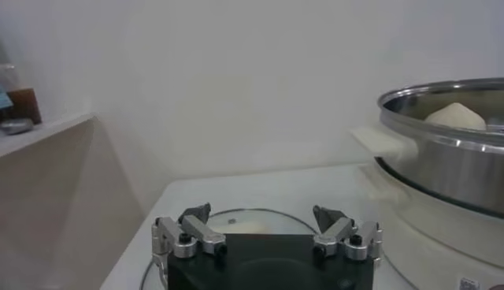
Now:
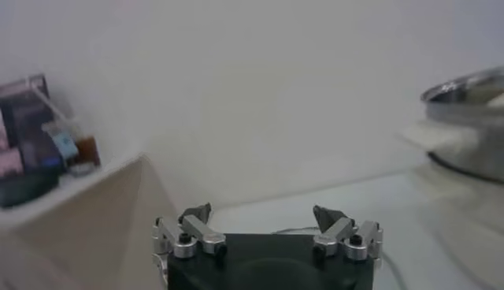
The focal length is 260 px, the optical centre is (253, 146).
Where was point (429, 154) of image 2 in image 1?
[377, 157]
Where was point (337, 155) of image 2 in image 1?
[295, 139]
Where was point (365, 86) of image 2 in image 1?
[331, 75]
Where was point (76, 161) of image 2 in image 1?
[10, 116]
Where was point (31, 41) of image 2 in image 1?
out of view
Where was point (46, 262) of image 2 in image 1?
out of view
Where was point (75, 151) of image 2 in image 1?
[9, 105]
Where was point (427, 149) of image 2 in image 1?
[375, 153]
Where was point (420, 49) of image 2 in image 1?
[386, 47]
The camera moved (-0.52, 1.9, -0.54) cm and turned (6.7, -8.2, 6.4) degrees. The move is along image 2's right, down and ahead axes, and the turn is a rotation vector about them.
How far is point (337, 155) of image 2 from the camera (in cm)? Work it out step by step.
Match in image 1: (295, 139)
Lens distortion: small
With the camera's turn undone = (295, 139) rotated by (-6.7, 8.2, -6.4) degrees = (335, 163)
Disparity in y = 163 - 155 = 8 px, too small to triangulate
Depth ≈ 61.9 cm
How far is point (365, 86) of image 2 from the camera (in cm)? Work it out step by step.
Match in image 1: (331, 75)
Lens distortion: small
With the camera's turn undone = (331, 75) rotated by (-6.7, 8.2, -6.4) degrees = (364, 93)
Disparity in y = 93 - 86 = 7 px, too small to triangulate
Depth ≈ 57.1 cm
